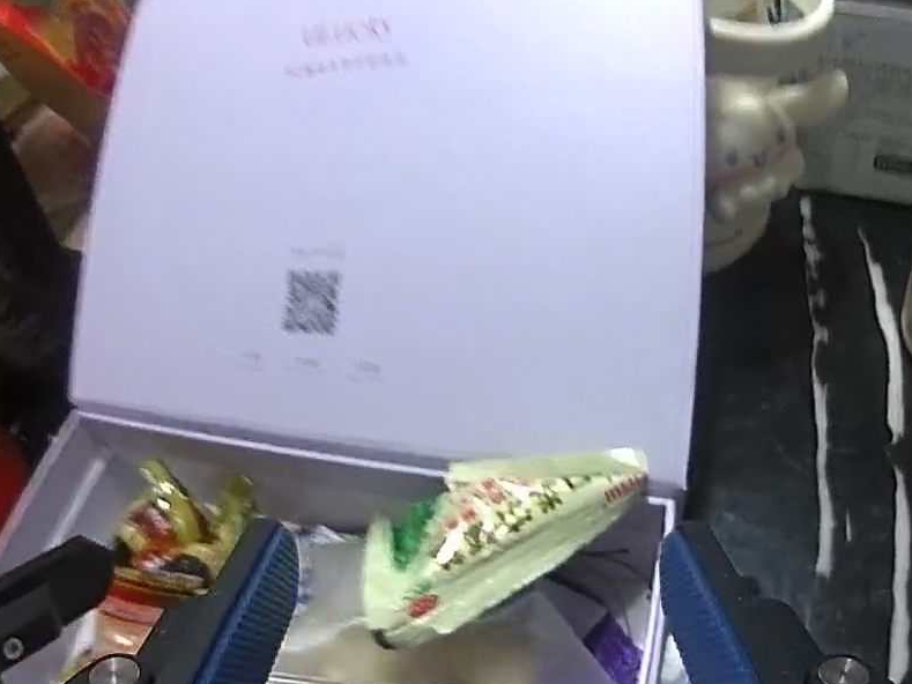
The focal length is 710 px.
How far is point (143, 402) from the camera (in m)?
0.23
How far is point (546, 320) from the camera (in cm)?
18.6
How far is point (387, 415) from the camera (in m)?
0.20
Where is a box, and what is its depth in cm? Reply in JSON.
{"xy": [901, 30], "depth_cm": 24.6}
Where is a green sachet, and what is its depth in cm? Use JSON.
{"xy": [503, 525], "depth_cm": 16.3}
